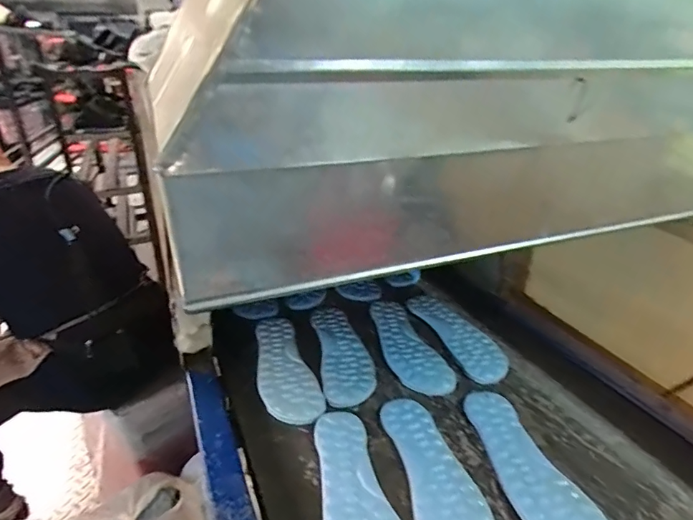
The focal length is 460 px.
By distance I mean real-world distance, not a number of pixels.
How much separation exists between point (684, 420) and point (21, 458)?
1544mm

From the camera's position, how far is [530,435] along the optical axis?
57.6 centimetres

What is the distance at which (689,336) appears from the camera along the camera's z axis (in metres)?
0.61

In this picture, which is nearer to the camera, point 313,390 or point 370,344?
point 313,390

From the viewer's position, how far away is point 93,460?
3.910 ft

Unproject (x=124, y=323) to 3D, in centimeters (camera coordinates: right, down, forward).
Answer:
(-48.7, 13.9, 101.7)

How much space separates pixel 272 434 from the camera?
58.0cm

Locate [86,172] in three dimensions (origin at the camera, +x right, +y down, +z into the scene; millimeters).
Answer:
(-1442, -487, 2572)

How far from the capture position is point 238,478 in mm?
516

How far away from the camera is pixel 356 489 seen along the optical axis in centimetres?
49.8

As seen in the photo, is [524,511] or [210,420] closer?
[524,511]

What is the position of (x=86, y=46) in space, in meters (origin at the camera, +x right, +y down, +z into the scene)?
(-1.333, -1.094, 2.378)

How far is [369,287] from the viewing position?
89.3 cm

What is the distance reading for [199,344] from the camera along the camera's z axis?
2.170 feet

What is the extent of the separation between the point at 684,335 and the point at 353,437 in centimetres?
45.7

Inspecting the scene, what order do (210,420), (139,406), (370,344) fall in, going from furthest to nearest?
(139,406), (370,344), (210,420)

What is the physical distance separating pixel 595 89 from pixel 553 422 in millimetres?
431

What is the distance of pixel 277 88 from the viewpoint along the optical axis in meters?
0.27

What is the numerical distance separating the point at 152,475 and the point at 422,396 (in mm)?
789

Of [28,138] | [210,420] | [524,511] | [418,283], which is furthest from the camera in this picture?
[28,138]

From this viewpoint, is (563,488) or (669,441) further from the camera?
(669,441)

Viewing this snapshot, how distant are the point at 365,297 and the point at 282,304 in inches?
6.09

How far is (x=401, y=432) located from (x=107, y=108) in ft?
7.10
